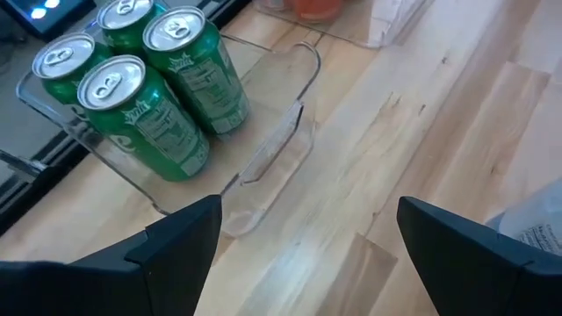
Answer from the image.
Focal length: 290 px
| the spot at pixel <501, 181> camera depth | 259 mm |
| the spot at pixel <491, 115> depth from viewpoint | 291 mm |
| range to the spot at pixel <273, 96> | 350 mm |
